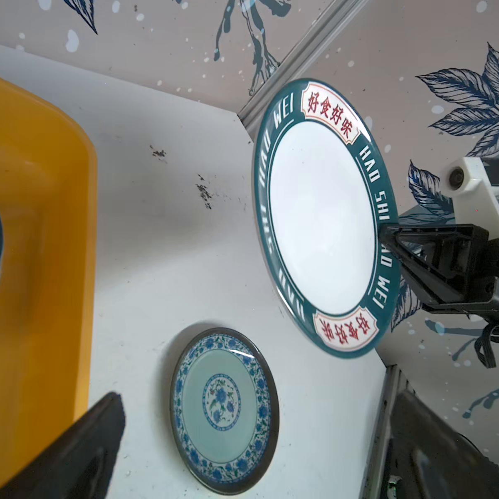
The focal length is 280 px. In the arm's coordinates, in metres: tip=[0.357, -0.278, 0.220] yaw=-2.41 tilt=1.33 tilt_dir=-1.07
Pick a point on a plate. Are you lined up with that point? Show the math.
Plate: pixel (323, 194)
Going straight down, the gripper lands at: (62, 479)
Gap right in the picture ~ 0.052 m
Gap up in the picture ~ 0.137 m
Picture right, in the arm's axes = (cos(yaw), sin(yaw)) = (cos(-2.41), sin(-2.41)) = (-0.744, -0.668)
Picture up, in the arm's axes = (-sin(yaw), cos(yaw)) = (0.668, -0.744)
Move = gap right * picture right + gap up * picture up = 0.052 * (-0.744, -0.668) + 0.137 * (0.668, -0.744) = (0.053, -0.137) m
Target = tip + move = (0.357, -0.278) + (0.053, -0.137) = (0.410, -0.415) m
Length of the move = sqrt(0.053**2 + (-0.137)**2) = 0.147 m
Lined up (within 0.02 m)? 0.147 >= 0.02, so no
